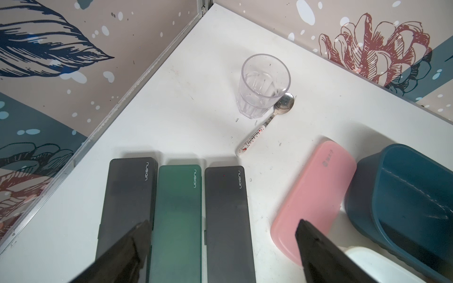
To line up with the smooth pink pencil case at pixel (315, 197), the gripper must shift right.
Relative to the end effector, the metal spoon at pixel (283, 105) falls on the right.
For the jaws to reach the black case at pixel (228, 236), they need to travel 0.8 cm to the right, 14.4 cm down and 8.9 cm forward.
In the pointing direction, the distance still to close between the jaws and the smooth pink pencil case at pixel (315, 197) is 14.3 cm.
Along the tool axis, the metal spoon at pixel (283, 105) sits beyond the tool tip by 26.1 cm.
